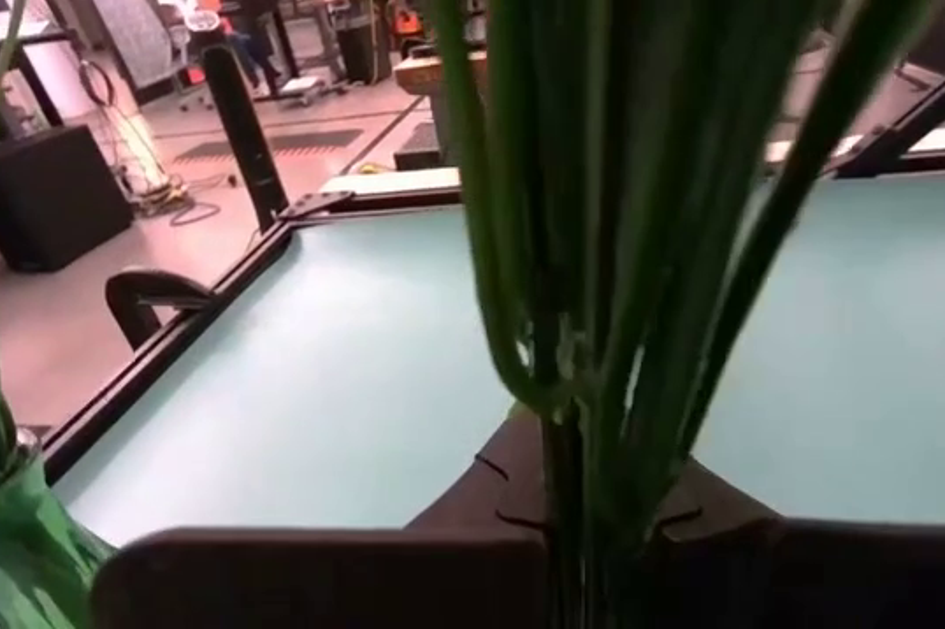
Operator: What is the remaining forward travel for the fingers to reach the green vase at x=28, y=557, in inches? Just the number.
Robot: 0.8
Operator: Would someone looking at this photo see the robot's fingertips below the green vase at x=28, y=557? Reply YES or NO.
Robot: NO
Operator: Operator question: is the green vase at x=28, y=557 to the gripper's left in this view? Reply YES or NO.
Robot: YES
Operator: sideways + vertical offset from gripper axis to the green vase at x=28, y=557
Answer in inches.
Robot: left: 5.5, down: 2.2
